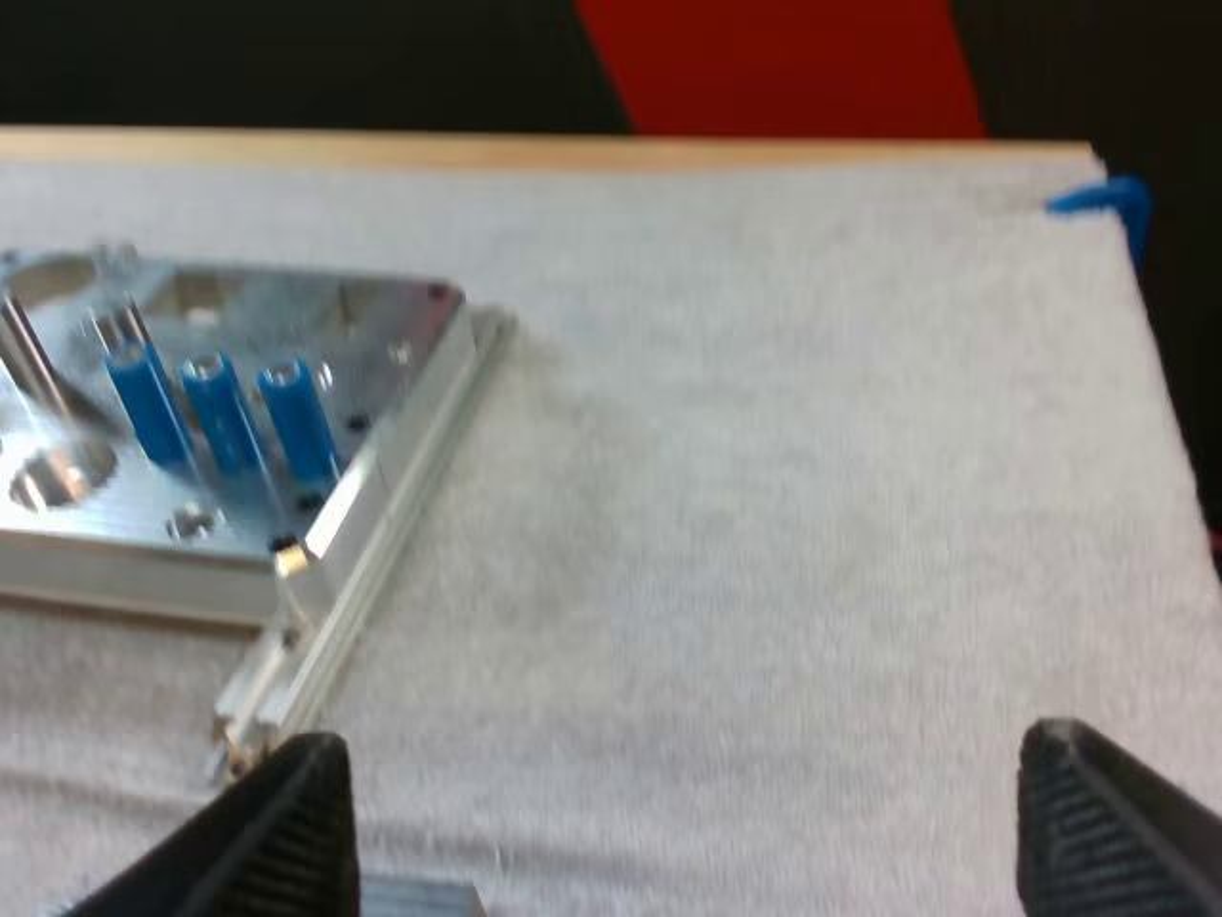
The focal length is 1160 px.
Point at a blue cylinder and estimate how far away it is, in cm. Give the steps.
Location: (291, 396)
Edge pixels: (280, 365), (318, 477)
Span in pixels = sqrt((318 - 280)^2 + (477 - 365)^2) = 118 px
Actual span ≈ 4.3 cm
Distance = focal length * actual span / span in pixels = 1160 * 4.3 / 118 = 42.3 cm
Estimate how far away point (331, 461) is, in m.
0.44
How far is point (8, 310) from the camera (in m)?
0.46
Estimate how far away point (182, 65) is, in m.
1.07
